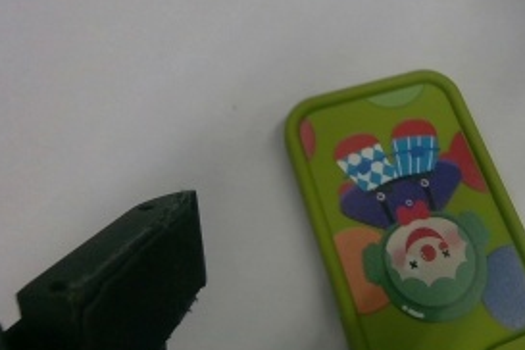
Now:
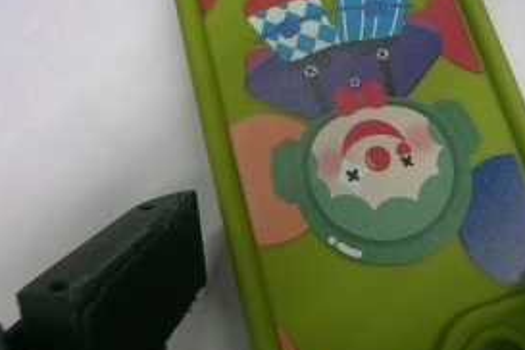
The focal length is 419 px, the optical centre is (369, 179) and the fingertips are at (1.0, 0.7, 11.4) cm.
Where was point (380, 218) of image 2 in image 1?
[433, 292]
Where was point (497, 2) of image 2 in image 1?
[492, 142]
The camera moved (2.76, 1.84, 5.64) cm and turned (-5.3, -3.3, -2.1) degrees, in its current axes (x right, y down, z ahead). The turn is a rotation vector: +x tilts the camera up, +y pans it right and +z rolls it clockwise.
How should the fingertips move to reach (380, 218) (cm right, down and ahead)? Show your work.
Match in image 1: (433, 292)
Lens distortion: small
Corrected for the turn = (433, 292) rotated by (5.3, 3.3, 2.1) degrees = (453, 255)
Parallax in x = 453 − 380 = 73 px
Pixels from centre = 453 − 369 = 84 px
Depth = (focal length × move right − pixels from centre × move ahead) / parallax = (419 × 2.76 − 84 × 5.64) / 73 = (1156.44 − 473.76) / 73 = 682.68 / 73 = 9.4 cm
Right of the camera = (x − centre x) × depth / focal length = (380 − 369) × 9.4 / 419 = 0.2 cm
Down from the camera = (y − centre y) × depth / focal length = (218 − 179) × 9.4 / 419 = 0.9 cm
From the fingertips = (right, down, depth) − fingertips = (0.2, 0.9, 9.4) − (1.0, 0.7, 11.4) = (-0.8, 0.2, -2.0) cm
Between the fingers? yes
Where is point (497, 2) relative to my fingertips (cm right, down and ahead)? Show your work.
Match in image 1: (492, 142)
Lens distortion: small
Corrected for the turn = (492, 142) rotated by (5.3, 3.3, 2.1) degrees = (522, 107)
Parallax in y = 107 − 2 = 105 px
Pixels from centre = 107 − 179 = -72 px
Depth = (focal length × move down − pixels from centre × move ahead) / parallax = (419 × 1.84 − (-72) × 5.64) / 105 = (770.96 − (-406.08)) / 105 = 1177.04 / 105 = 11.2 cm
Right of the camera = (x − centre x) × depth / focal length = (497 − 369) × 11.2 / 419 = 3.4 cm
Down from the camera = (y − centre y) × depth / focal length = (2 − 179) × 11.2 / 419 = -4.7 cm
From the fingertips = (right, down, depth) − fingertips = (3.4, -4.7, 11.2) − (1.0, 0.7, 11.4) = (2.4, -5.4, -0.2) cm
Between the fingers? no
